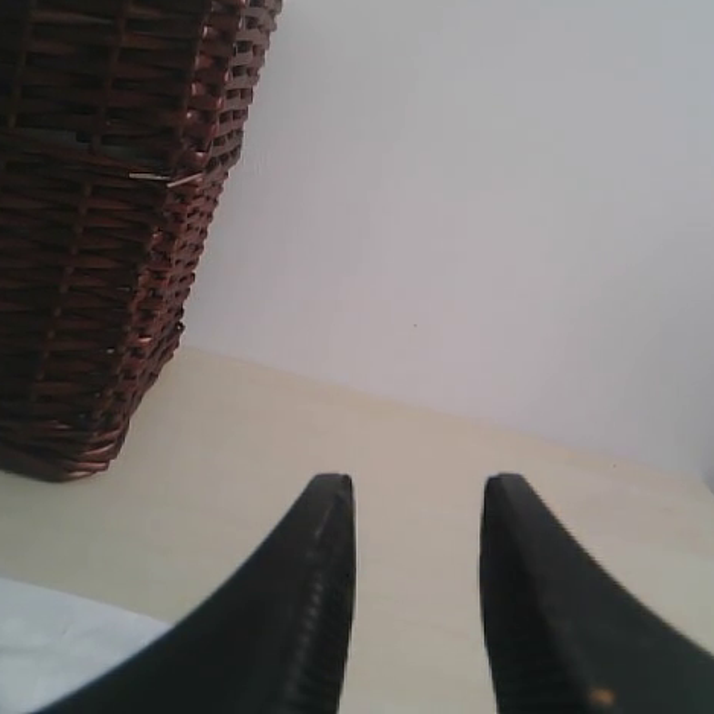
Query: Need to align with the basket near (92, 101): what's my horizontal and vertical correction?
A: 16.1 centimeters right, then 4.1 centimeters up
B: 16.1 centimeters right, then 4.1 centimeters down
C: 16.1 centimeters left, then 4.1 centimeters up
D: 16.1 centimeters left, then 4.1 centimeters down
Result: C
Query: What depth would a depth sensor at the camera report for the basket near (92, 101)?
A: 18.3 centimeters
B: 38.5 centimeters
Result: B
